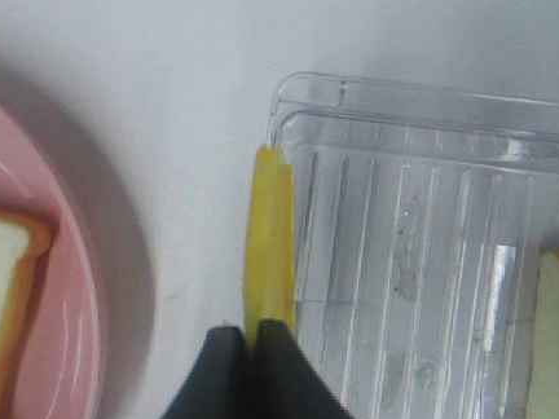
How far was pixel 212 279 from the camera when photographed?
241 mm

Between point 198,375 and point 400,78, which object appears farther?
point 400,78

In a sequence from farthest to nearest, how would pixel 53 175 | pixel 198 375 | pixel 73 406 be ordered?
pixel 73 406 > pixel 53 175 > pixel 198 375

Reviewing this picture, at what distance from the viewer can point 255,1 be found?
23.8 centimetres

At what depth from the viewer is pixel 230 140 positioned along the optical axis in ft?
0.785

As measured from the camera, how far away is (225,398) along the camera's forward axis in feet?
0.296

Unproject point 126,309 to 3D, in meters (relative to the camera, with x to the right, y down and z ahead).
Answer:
(-0.058, 0.038, 0.242)

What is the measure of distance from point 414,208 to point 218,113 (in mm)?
80

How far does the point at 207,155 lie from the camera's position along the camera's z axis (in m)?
0.239

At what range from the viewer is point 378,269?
24.1 cm

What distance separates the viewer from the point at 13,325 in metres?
0.223

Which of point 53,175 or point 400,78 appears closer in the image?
point 53,175

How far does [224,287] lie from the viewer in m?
0.241

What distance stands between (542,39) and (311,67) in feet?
0.268

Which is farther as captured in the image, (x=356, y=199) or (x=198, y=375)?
(x=356, y=199)

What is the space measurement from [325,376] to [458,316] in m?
0.053

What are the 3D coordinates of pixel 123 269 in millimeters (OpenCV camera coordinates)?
(-59, 23, 242)

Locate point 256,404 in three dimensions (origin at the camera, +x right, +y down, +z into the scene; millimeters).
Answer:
(-4, 31, 103)

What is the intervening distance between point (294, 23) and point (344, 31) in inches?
0.73

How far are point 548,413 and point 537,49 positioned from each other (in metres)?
0.124

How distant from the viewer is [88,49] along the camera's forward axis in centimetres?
23.9

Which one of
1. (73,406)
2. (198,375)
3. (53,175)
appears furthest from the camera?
(73,406)

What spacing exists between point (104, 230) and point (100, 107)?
0.152 ft
